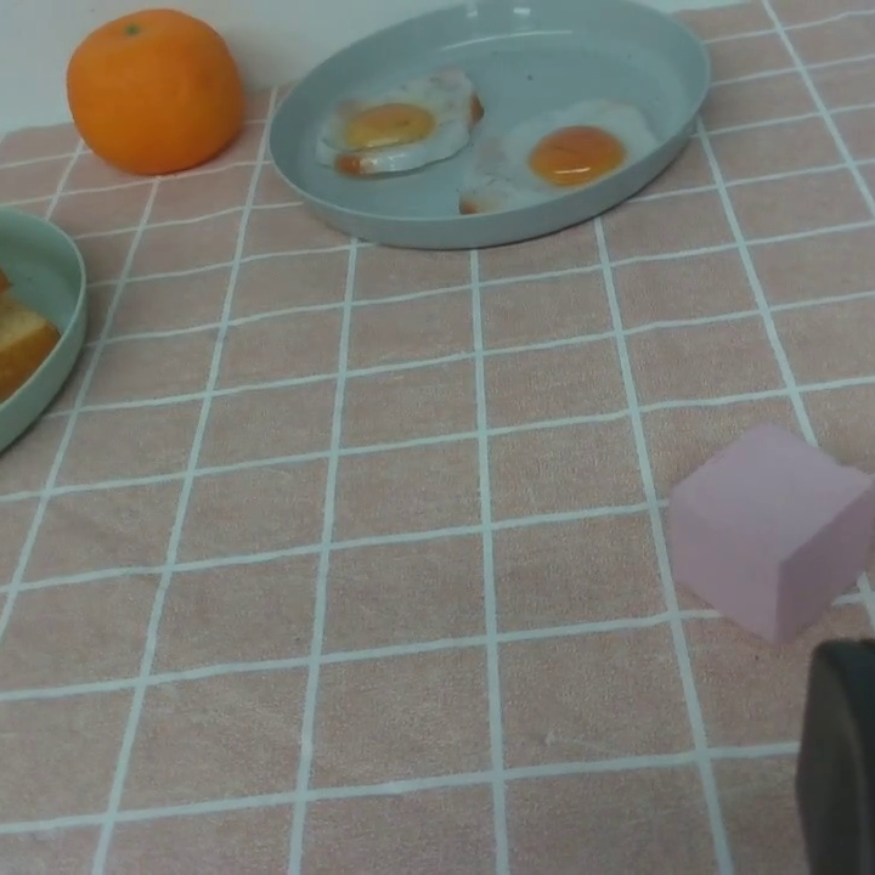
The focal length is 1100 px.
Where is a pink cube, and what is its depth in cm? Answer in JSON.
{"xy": [772, 521], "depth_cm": 25.6}
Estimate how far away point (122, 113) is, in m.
0.483
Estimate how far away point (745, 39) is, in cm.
50.2
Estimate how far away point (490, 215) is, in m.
0.406
